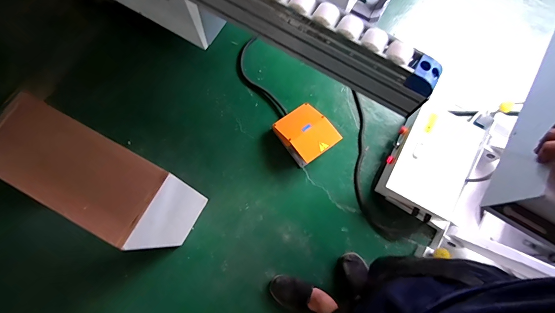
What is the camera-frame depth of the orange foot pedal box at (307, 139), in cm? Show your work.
Edges: (290, 111), (322, 153)
Actual span across the view ≈ 20.5 cm
Span in pixels = √((322 − 290)² + (153 − 111)²) = 53 px
Focal length ≈ 330 px
Depth = focal length × actual span / span in pixels = 330 × 20.5 / 53 = 127.6 cm
